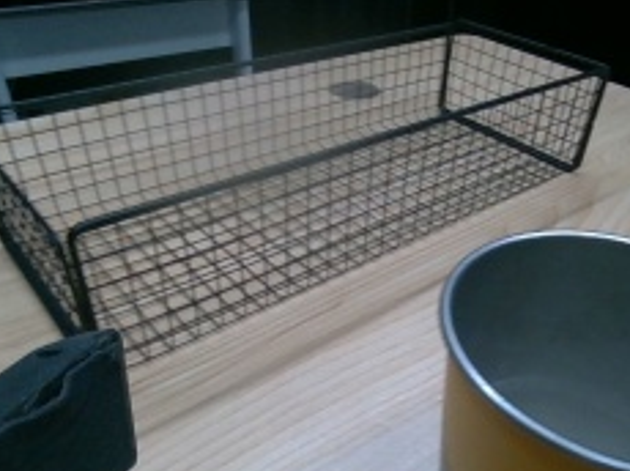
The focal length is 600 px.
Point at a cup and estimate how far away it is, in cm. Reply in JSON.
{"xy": [593, 321], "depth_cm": 18.3}
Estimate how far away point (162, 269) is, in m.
0.33
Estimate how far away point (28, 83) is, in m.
1.89
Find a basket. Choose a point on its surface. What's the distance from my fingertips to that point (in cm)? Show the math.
Where the fingertips would meet: at (412, 355), depth ~ 11.4 cm
Basket: at (146, 209), depth ~ 22.9 cm
Forward = object depth - fingertip depth = 22.9 - 11.4 = 11.5 cm
Right of the fingertips ~ -9.3 cm
Down from the fingertips ~ -4.9 cm
Total distance = sqrt(forward**2 + right**2 + down**2) = sqrt(11.5**2 + (-9.3)**2 + (-4.9)**2) = 15.6 cm
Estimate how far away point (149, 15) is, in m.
1.72
